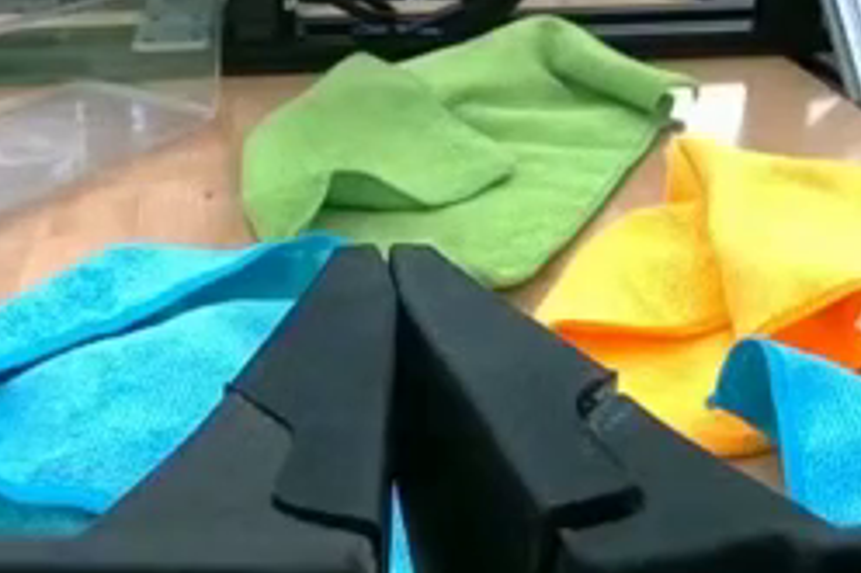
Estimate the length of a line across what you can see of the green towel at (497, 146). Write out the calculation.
Physical size ≈ 17.9 cm
Endpoints: (292, 104), (622, 172)
Size in the image = √((622 − 292)² + (172 − 104)²) = 337 px
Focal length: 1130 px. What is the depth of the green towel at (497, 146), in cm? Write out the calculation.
Depth = focal length × physical size ÷ size in the image = 1130 × 17.9 ÷ 337 = 60.0 cm
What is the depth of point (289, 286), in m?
0.407
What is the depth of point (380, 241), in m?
0.525
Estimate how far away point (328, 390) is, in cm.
7.5
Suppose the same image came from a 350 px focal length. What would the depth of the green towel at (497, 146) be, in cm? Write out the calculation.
Depth = focal length × physical size ÷ size in the image = 350 × 17.9 ÷ 337 = 18.6 cm
